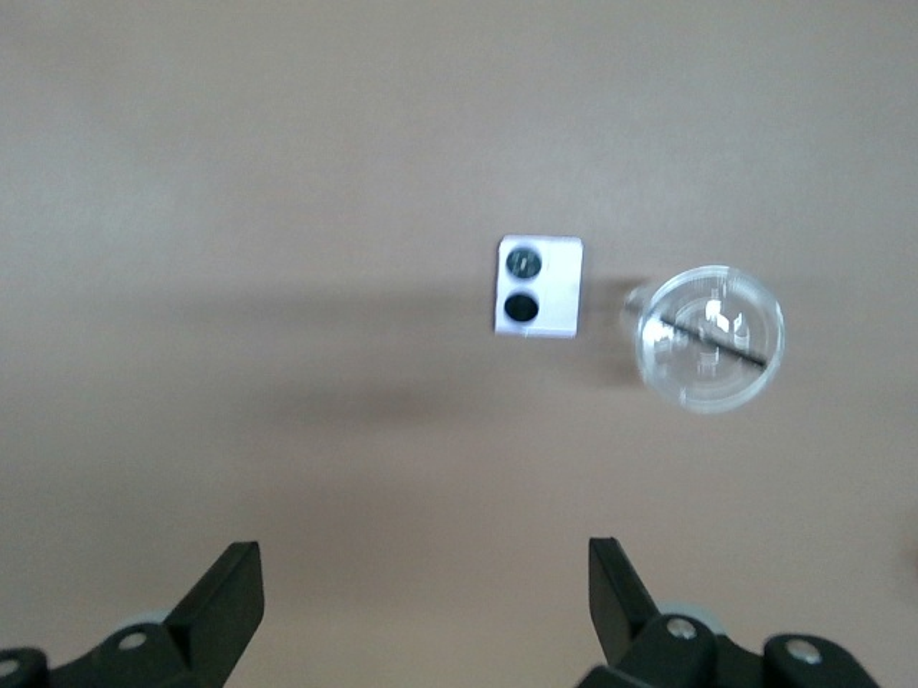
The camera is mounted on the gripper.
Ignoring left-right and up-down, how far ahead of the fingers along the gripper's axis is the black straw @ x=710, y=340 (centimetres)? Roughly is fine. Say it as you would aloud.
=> twenty-one centimetres
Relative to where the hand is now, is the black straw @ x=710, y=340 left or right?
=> right
